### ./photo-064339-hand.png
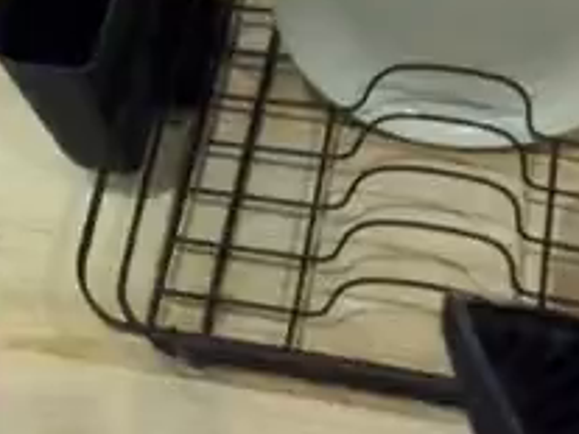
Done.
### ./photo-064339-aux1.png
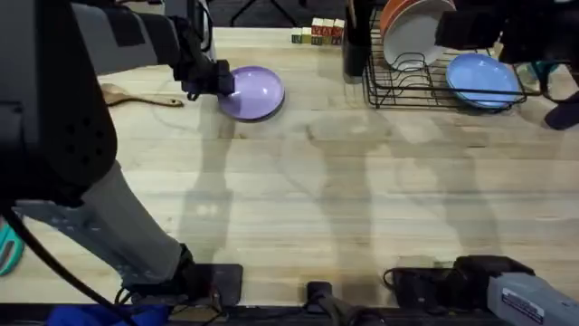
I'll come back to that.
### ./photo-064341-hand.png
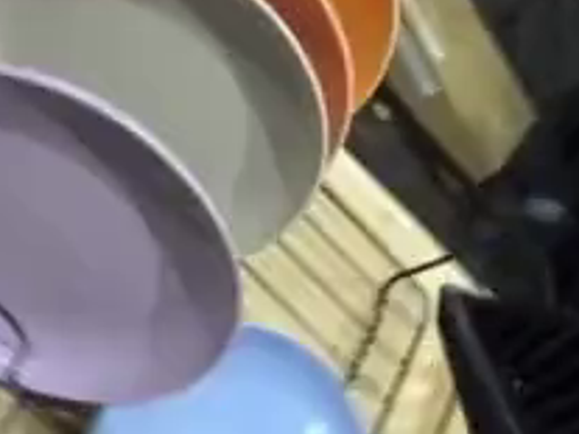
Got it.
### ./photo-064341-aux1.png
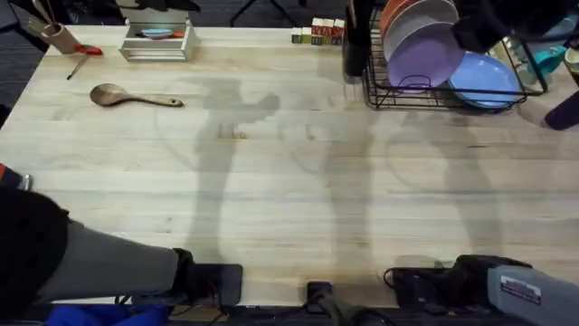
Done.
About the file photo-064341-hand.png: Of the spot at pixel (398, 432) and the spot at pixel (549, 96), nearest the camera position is the spot at pixel (398, 432).
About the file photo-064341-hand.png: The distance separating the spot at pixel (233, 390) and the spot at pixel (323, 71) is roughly 0.176 metres.
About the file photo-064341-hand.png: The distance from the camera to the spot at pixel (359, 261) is 0.637 metres.
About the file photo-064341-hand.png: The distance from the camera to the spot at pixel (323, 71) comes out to 0.435 metres.
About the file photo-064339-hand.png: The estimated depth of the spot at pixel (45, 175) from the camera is 0.521 metres.
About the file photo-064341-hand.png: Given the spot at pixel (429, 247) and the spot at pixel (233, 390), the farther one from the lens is the spot at pixel (429, 247).
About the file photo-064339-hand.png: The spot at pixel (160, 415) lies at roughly 0.470 metres from the camera.
